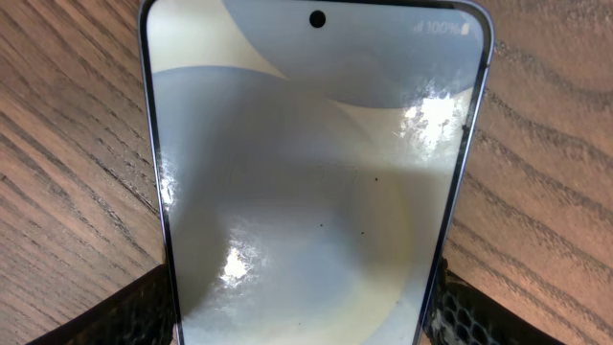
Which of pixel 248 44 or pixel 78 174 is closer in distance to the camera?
pixel 248 44

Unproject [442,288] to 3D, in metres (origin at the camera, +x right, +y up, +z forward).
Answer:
(0.038, -0.032, 0.086)

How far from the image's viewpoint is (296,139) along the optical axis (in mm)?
72

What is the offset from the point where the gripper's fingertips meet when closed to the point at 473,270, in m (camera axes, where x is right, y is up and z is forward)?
(0.055, 0.002, 0.005)

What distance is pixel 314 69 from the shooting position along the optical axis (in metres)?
0.067

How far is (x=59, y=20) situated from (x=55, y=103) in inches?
0.81

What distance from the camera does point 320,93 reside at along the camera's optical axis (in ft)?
0.225

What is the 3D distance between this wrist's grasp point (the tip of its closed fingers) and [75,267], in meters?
0.073

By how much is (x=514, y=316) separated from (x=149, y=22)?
99mm

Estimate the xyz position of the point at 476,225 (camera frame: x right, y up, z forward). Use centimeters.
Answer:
(5.2, -1.6, 9.4)

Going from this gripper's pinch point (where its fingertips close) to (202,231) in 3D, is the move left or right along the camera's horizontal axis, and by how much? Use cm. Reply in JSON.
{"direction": "left", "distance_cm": 2.6}

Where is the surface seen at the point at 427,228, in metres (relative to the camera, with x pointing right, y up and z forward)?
(0.031, -0.014, 0.080)

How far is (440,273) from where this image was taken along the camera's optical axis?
8.8 cm

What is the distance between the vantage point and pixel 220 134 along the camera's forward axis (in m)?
0.072

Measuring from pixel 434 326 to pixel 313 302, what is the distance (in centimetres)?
3.6

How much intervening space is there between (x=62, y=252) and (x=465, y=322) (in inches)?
4.59

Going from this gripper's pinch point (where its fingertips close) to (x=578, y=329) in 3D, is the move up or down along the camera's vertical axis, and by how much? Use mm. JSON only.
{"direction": "down", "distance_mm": 22}

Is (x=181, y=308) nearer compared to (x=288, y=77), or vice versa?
(x=288, y=77)

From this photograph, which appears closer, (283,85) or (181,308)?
(283,85)

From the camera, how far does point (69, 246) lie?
95mm

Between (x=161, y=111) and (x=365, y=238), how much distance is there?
0.059 metres

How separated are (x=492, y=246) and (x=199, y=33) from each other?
0.102 metres

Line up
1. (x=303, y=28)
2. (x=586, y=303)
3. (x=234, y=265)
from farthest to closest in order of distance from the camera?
1. (x=586, y=303)
2. (x=234, y=265)
3. (x=303, y=28)

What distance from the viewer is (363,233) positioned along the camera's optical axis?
0.081 metres

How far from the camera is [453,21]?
0.207ft

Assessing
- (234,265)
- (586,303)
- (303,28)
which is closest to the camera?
(303,28)

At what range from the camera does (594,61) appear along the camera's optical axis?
0.256 ft
